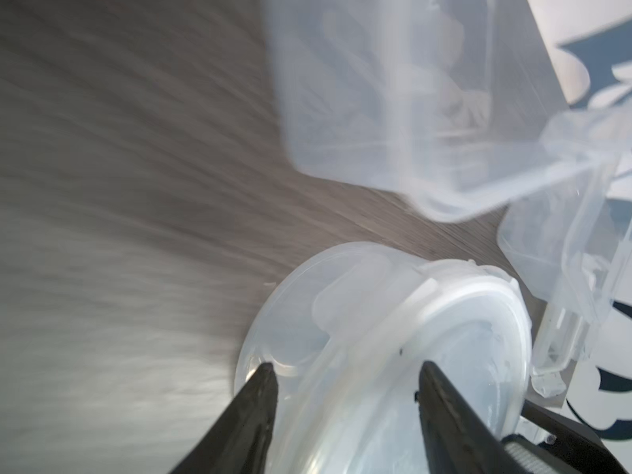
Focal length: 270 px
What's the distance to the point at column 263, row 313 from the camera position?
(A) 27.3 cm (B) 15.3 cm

(B) 15.3 cm

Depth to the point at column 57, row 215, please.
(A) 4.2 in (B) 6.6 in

(A) 4.2 in

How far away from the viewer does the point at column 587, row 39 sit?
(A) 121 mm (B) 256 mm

(B) 256 mm

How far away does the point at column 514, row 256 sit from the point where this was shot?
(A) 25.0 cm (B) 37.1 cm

(A) 25.0 cm

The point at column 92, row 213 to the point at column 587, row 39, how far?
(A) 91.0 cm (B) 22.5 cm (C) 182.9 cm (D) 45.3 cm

(D) 45.3 cm

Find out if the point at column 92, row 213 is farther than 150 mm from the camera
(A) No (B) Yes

(A) No

